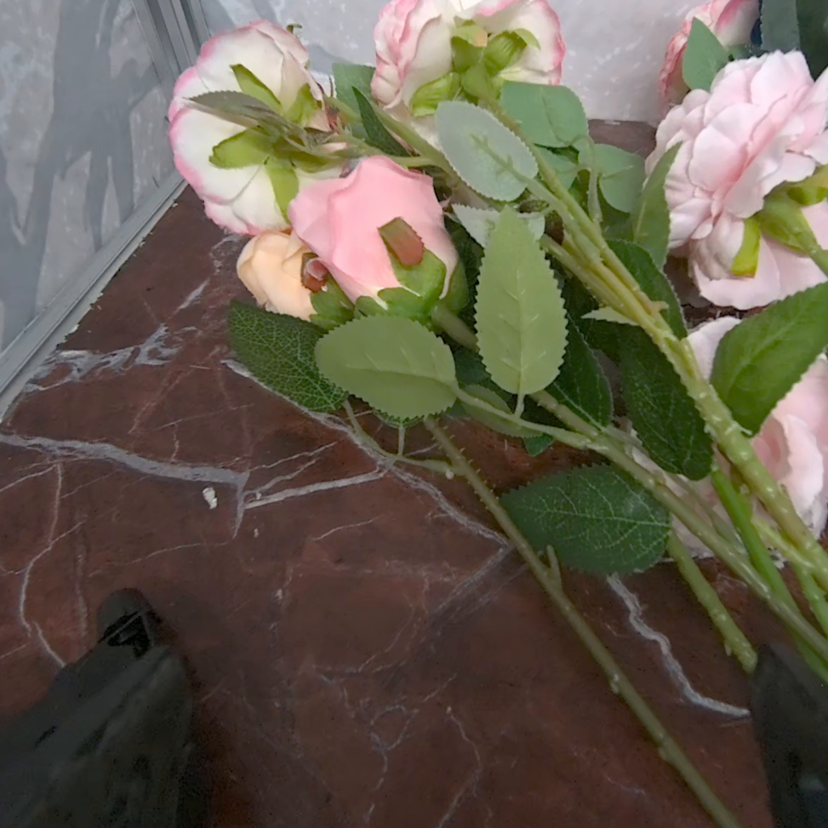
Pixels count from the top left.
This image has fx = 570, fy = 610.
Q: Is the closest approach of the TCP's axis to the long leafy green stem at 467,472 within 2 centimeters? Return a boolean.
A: False
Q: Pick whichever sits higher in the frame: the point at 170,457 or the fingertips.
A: In the frame, the point at 170,457 appears higher than the fingertips.
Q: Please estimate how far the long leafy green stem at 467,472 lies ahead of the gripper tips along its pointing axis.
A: That'd be 10.2 centimeters.
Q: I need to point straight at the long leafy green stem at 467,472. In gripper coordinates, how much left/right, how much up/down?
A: Shift 0.2 centimeters right and 3.9 centimeters down.
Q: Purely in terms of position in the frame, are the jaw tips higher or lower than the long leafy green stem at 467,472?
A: In the frame, the jaw tips appear lower than the long leafy green stem at 467,472.
